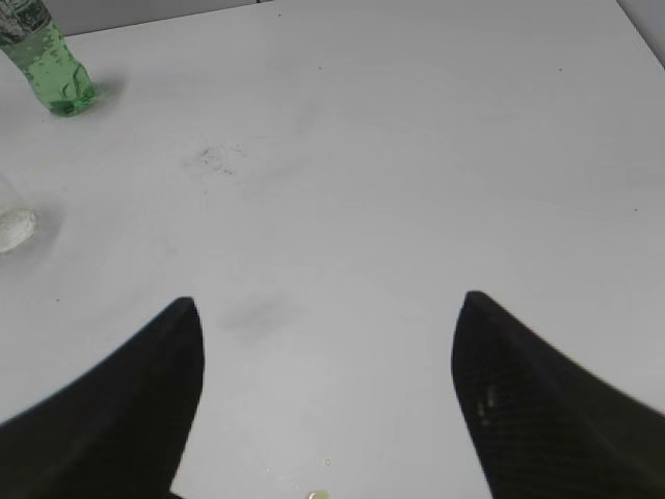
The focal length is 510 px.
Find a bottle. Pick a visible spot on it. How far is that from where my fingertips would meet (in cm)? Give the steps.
Where the fingertips would meet: pixel (329, 337), depth ≈ 12.1 cm
Bottle: pixel (31, 38), depth ≈ 50.5 cm
Forward = object depth - fingertip depth = 50.5 - 12.1 = 38.4 cm
Right of the fingertips ≈ -29.7 cm
Down from the fingertips ≈ -21.4 cm
Straight-line distance = sqrt(forward^2 + right^2 + down^2) = sqrt(38.4^2 + (-29.7)^2 + (-21.4)^2) = 53.1 cm
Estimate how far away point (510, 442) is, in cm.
9.4
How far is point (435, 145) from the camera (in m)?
0.453
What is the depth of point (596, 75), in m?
0.472
